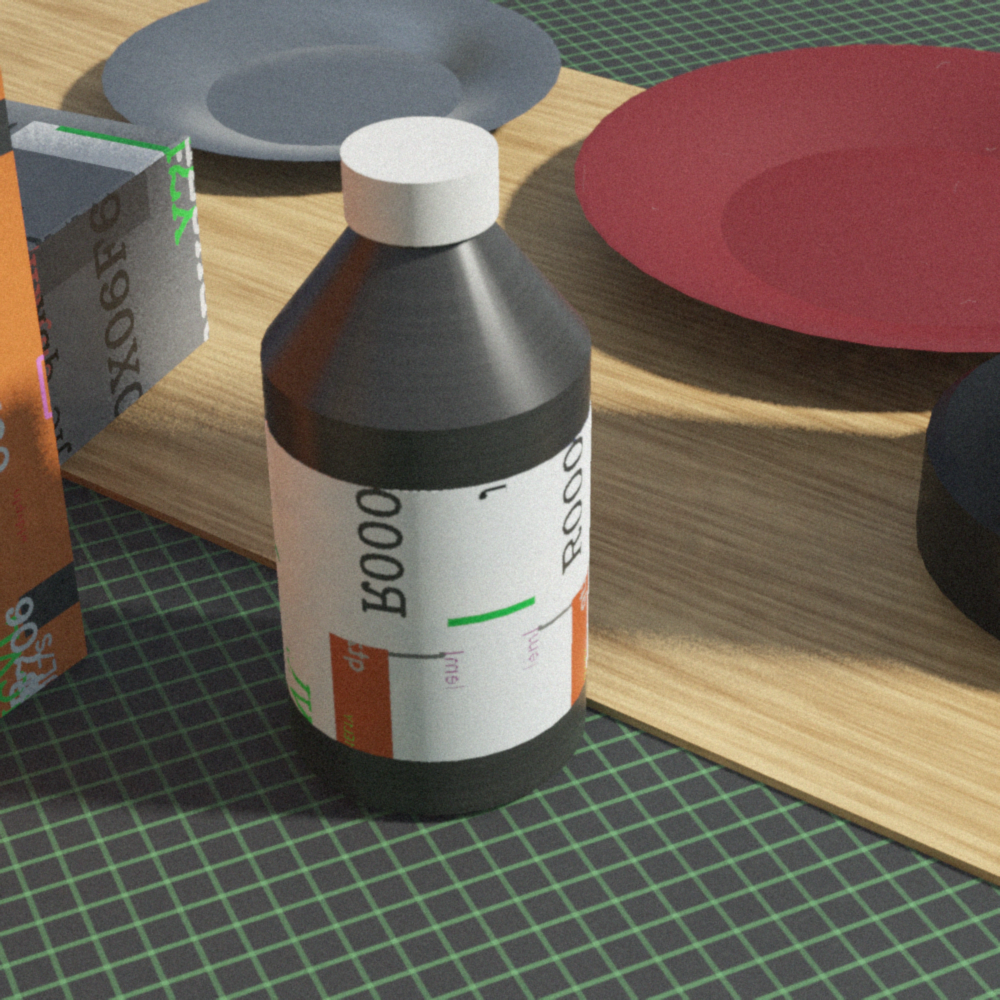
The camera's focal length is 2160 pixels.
The photo places the plate located at (326,71) at a depth of 78.9 centimetres.
From where the picture was taken, the bottle located at (430,487) is about 41.4 centimetres away.
In this image, the depth of the point at (339,326) is roughly 41.3 centimetres.
